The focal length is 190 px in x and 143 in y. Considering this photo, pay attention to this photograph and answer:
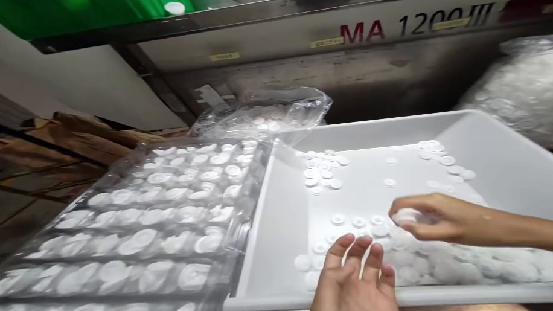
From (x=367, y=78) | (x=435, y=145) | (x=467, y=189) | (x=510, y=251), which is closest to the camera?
(x=510, y=251)

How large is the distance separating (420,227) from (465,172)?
28.5 centimetres

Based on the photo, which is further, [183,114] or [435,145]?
[183,114]

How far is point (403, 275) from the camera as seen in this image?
24.5cm

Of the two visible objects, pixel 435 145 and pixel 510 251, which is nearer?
pixel 510 251

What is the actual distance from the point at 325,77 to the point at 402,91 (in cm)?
24.2

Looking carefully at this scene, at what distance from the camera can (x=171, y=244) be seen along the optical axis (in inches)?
11.39

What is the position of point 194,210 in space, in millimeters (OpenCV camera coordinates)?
(-120, 112, 328)

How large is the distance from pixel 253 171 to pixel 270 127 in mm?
167

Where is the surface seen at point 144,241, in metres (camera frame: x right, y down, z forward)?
(-0.172, 0.153, 0.302)

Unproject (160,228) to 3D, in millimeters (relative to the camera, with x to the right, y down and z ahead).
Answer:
(-164, 141, 325)

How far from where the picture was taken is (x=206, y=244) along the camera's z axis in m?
0.28

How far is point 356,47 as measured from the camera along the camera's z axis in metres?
0.43

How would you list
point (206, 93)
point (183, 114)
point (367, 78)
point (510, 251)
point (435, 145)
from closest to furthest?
point (510, 251) → point (435, 145) → point (367, 78) → point (206, 93) → point (183, 114)

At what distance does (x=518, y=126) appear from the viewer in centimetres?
30.2

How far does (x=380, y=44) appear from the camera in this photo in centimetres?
41.6

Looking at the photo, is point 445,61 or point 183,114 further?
point 183,114

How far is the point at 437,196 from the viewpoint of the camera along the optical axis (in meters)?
0.18

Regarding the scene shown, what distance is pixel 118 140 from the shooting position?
4.536 feet

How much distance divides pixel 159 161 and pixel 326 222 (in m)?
0.38

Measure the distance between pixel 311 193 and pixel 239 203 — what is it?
0.15 meters

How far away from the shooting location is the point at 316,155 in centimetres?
49.5

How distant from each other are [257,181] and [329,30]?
0.47 m
